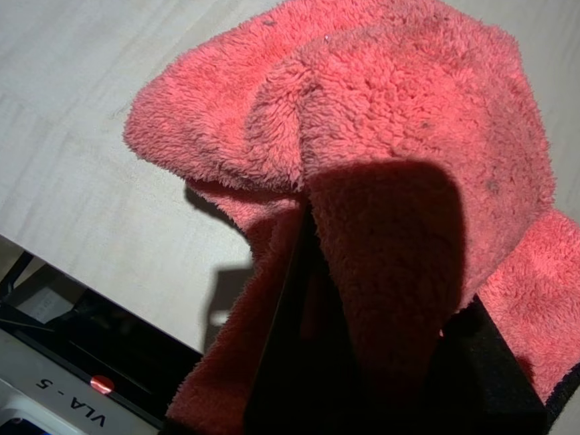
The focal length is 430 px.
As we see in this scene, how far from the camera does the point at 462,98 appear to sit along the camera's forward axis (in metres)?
0.079

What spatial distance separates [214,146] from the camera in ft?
0.359

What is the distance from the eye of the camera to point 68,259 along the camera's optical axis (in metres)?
0.258

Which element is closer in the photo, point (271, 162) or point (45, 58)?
point (271, 162)

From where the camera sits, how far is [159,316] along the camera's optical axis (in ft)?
0.845

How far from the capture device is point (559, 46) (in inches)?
10.41

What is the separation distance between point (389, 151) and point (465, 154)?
0.047 ft

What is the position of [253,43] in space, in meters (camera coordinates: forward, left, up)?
(0.111, 0.009, 0.044)

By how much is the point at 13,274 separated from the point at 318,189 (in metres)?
0.927

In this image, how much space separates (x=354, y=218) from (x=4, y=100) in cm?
26.2

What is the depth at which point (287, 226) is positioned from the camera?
118 mm

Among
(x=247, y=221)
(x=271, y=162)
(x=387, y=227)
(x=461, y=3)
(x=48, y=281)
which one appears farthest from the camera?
(x=48, y=281)

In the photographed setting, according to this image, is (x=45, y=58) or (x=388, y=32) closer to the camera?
(x=388, y=32)

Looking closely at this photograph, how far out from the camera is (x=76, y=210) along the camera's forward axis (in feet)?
0.851

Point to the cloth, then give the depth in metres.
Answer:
[373, 114], 0.079 metres

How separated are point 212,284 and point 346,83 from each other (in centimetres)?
19.6

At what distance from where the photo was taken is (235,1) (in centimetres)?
26.4

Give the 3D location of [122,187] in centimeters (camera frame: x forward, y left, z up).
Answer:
(26.0, 9.6, 1.7)
